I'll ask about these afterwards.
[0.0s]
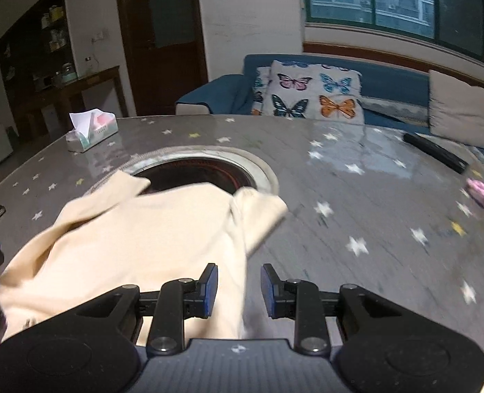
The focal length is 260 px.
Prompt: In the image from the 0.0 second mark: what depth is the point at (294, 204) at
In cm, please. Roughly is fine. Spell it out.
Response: thirty-two centimetres

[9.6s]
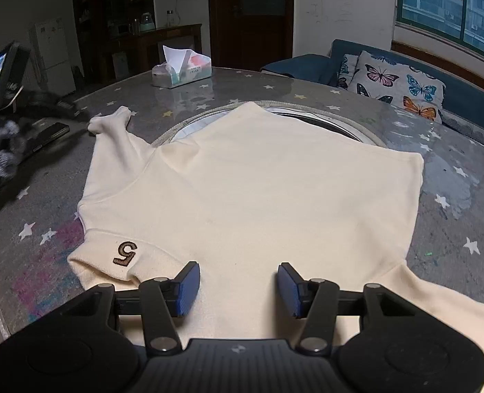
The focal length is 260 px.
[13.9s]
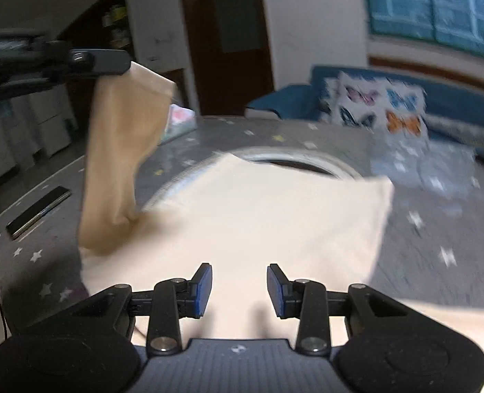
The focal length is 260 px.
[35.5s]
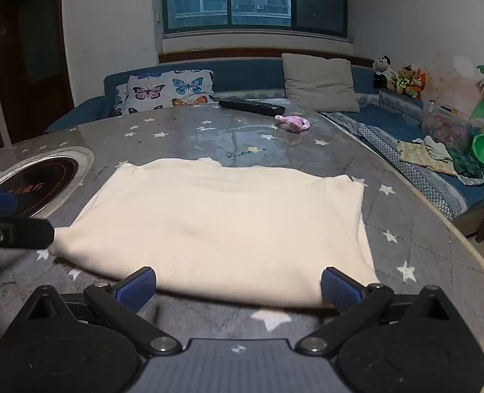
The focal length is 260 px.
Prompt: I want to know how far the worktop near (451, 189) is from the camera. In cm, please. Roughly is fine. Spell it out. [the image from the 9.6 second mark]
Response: twenty-five centimetres

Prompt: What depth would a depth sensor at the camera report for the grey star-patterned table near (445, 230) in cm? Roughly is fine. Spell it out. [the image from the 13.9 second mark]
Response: twenty-four centimetres

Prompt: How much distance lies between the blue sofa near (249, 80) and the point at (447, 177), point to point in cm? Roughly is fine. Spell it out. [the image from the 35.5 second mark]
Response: one hundred forty-eight centimetres

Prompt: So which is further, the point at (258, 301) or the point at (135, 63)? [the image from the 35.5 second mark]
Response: the point at (135, 63)

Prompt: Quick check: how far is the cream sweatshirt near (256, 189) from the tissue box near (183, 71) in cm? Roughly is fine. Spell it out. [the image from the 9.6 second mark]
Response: forty-two centimetres

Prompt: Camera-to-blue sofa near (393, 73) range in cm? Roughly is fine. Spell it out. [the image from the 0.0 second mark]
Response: one hundred thirty-nine centimetres

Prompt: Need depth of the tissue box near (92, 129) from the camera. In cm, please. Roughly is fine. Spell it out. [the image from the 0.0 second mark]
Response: fifty-four centimetres

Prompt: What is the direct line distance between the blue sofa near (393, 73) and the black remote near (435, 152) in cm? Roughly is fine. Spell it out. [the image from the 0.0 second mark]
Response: one hundred forty-one centimetres

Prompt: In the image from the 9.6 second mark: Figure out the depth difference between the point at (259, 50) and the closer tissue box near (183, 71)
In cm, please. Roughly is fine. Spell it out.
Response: one hundred sixty-six centimetres

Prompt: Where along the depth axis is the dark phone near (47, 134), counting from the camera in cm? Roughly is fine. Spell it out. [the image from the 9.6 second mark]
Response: thirty-seven centimetres

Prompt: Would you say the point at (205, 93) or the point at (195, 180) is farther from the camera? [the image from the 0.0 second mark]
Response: the point at (205, 93)

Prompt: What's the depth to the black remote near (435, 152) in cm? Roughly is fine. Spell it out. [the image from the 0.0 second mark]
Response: forty centimetres

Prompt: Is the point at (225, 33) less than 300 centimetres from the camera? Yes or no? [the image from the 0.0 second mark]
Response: yes

